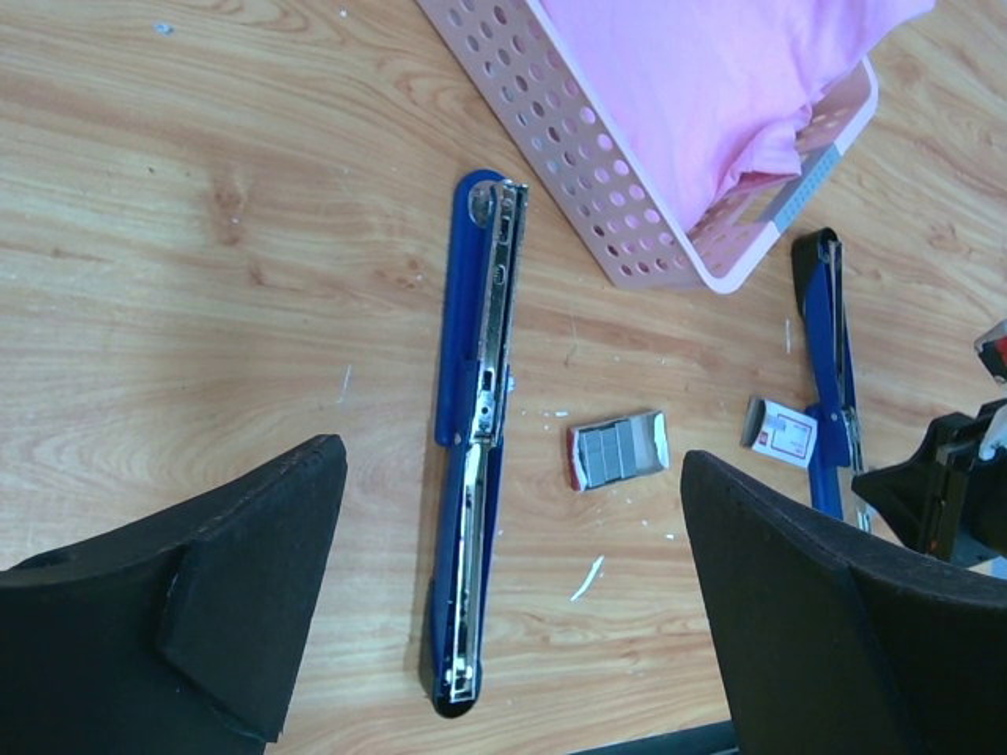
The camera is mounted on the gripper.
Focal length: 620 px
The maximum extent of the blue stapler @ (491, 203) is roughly 11.4 inches.
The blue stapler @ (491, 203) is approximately 1.4 inches in width.
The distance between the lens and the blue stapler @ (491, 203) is 12.8 inches.
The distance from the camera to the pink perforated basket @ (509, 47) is 11.6 inches.
